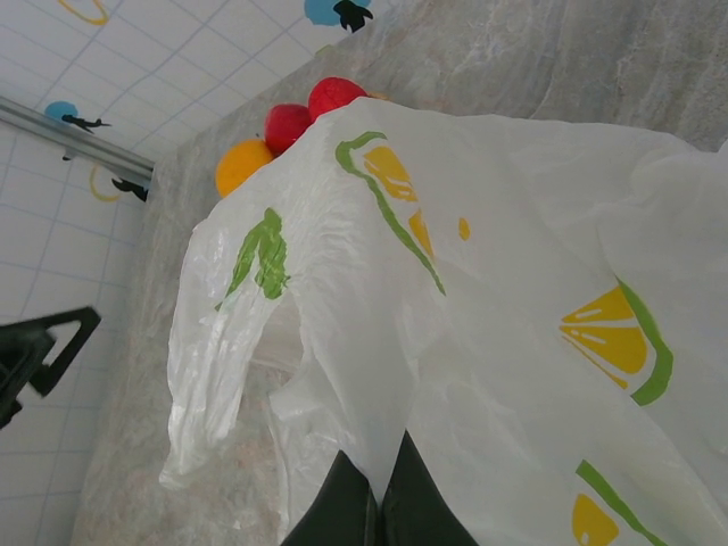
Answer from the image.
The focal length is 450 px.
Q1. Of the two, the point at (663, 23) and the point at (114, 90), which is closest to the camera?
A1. the point at (663, 23)

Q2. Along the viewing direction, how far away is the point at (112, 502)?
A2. about 24.3 inches

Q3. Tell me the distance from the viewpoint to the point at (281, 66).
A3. about 24.1 inches

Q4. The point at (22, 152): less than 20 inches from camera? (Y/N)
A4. N

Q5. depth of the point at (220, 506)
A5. about 18.0 inches

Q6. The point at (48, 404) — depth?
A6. about 28.3 inches

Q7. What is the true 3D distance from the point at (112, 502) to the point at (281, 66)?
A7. about 25.7 inches

